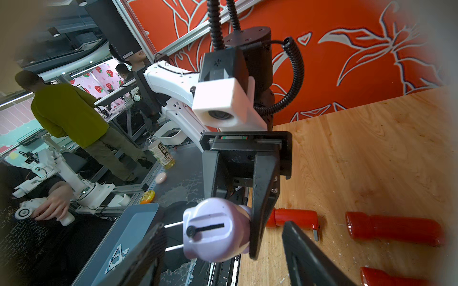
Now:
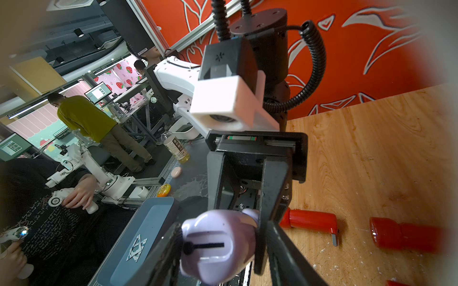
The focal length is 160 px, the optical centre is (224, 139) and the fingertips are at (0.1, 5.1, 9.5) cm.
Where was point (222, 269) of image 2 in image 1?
[223, 245]
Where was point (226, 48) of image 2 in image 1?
[223, 56]
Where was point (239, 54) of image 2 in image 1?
[234, 61]
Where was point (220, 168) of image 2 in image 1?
[215, 165]
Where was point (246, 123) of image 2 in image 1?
[241, 119]
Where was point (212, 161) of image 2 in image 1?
[207, 159]
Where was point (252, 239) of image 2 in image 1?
[247, 225]
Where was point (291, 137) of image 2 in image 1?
[278, 136]
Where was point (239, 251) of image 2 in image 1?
[237, 231]
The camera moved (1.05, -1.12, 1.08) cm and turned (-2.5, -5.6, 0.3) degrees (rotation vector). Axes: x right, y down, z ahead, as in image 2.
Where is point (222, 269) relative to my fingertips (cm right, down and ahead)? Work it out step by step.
In image 1: (223, 245)
Lens distortion: small
Without the rotation = (223, 245) rotated by (2.5, 5.6, -0.3) degrees = (239, 236)
Disparity in y = 236 - 269 = -33 px
Pixels from centre = 236 - 139 = 97 px
Depth = (focal length * move down - pixels from centre * move ahead) / disparity = (160 * (-1.12) - 97 * 1.08) / (-33) = (-179.2 - 104.76) / (-33) = -283.96 / (-33) = 8.6 cm
Right of the camera ≈ -0.1 cm
Down from the camera ≈ 6.5 cm
From the fingertips = (right, down, depth) - fingertips = (-0.1, 6.5, 8.6) - (0.1, 5.1, 9.5) = (-0.2, 1.4, -0.9) cm
If I closed now, would that point be between the fingertips? yes
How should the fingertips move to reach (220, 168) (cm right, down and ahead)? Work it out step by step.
In image 1: (215, 165)
Lens distortion: small
Without the rotation = (215, 165) rotated by (2.5, 5.6, -0.3) degrees = (231, 158)
Disparity in x = 231 - 220 = 11 px
Pixels from centre = 231 - 224 = 7 px
Depth = (focal length * move right - pixels from centre * move ahead) / disparity = (160 * 1.05 - 7 * 1.08) / 11 = (168 - 7.56) / 11 = 160.44 / 11 = 14.6 cm
Right of the camera ≈ -0.3 cm
Down from the camera ≈ 2.4 cm
From the fingertips = (right, down, depth) - fingertips = (-0.3, 2.4, 14.6) - (0.1, 5.1, 9.5) = (-0.4, -2.7, 5.1) cm
If I closed now, would that point be between the fingertips? no
